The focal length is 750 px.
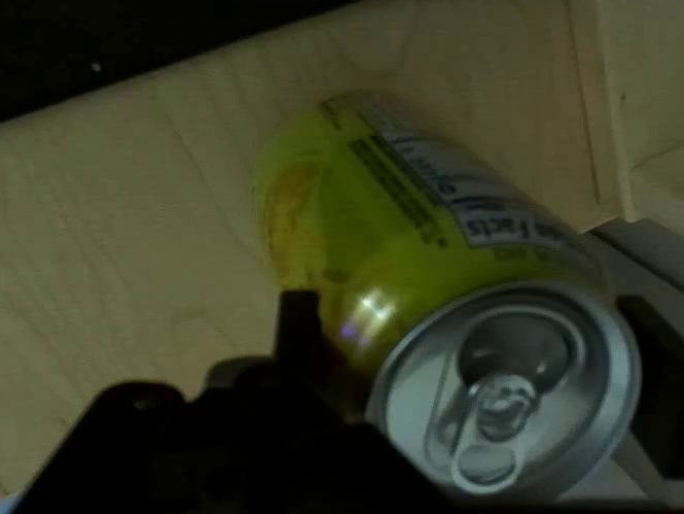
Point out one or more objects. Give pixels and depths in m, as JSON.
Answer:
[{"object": "can", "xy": [339, 221], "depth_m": 0.165}]

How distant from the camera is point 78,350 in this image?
0.803 ft

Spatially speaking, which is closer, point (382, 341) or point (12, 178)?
point (382, 341)

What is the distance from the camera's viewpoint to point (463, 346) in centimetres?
13.9

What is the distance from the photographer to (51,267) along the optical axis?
23.0cm

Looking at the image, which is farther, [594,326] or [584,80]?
[584,80]

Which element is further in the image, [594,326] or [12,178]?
[12,178]

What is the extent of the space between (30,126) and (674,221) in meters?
0.203

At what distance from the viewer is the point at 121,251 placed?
0.772 ft

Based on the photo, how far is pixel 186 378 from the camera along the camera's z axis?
261 millimetres

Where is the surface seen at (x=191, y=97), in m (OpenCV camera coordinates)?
(-0.044, -0.047, 0.221)

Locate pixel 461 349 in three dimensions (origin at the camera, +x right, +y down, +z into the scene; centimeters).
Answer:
(2.2, 1.7, 13.9)

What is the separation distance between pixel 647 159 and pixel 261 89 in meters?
0.135

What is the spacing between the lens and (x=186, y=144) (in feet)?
0.744

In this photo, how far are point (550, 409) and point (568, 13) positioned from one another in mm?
150

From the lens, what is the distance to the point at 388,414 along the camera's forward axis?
0.139 metres

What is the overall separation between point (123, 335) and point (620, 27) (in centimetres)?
18.7

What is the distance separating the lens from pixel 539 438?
149 millimetres
